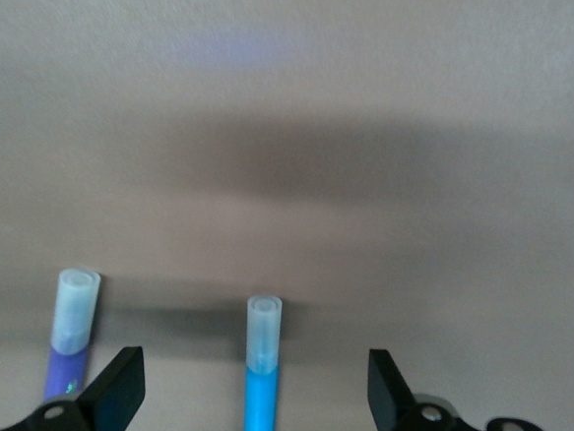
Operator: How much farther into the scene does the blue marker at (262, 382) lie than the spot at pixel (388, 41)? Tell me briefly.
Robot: 0.042 meters farther.
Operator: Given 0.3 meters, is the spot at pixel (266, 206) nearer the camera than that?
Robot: yes
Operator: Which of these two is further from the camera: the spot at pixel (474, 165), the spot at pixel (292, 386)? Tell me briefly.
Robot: Looks like the spot at pixel (292, 386).
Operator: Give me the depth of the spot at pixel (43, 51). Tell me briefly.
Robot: About 0.132 meters.
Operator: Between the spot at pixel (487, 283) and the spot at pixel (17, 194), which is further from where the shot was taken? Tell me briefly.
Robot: Probably the spot at pixel (487, 283).
